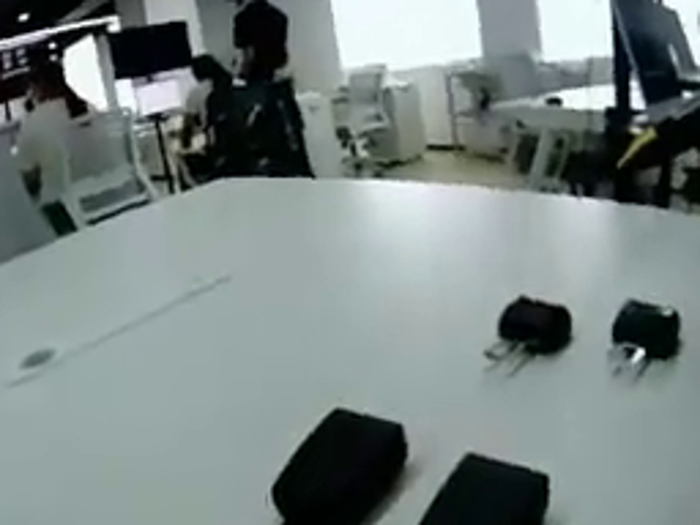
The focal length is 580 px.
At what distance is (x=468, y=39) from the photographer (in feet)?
14.910

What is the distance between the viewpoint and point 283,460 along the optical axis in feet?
1.159

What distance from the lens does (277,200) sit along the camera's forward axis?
3.276ft

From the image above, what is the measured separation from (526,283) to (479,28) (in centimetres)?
446.6

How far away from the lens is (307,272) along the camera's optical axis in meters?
0.661

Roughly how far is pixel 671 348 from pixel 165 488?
1.240ft

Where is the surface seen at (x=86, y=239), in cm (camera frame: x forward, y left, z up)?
(100.5, 49.0, 5.2)

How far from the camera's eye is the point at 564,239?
646mm

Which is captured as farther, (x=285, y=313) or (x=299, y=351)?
(x=285, y=313)

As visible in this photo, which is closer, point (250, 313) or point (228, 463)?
point (228, 463)

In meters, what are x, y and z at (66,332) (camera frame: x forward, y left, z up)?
(0.603, 0.322, -0.075)

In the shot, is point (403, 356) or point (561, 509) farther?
point (403, 356)

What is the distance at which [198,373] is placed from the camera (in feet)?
1.553

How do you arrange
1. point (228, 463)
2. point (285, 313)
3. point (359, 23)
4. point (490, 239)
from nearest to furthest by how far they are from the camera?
1. point (228, 463)
2. point (285, 313)
3. point (490, 239)
4. point (359, 23)

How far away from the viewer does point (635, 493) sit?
10.93 inches

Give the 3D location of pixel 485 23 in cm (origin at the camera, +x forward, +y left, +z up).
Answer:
(440.3, -113.2, 197.6)

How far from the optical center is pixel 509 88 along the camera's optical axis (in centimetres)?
354.0

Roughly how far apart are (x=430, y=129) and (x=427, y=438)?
4.609 meters

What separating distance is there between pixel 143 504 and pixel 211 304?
11.98 inches

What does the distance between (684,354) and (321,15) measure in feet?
18.748

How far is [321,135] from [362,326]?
3.313 metres

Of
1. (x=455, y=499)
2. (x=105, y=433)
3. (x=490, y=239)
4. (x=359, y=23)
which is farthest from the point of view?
(x=359, y=23)

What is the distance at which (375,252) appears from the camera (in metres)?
0.687
